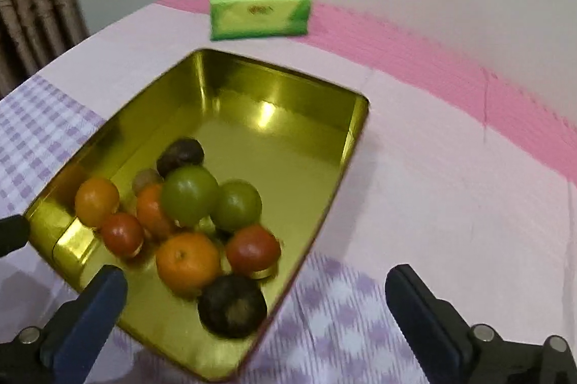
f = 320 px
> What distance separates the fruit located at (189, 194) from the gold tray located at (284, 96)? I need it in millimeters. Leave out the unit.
150
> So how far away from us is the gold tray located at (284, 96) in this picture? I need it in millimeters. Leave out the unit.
284
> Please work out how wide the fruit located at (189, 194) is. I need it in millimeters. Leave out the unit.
38
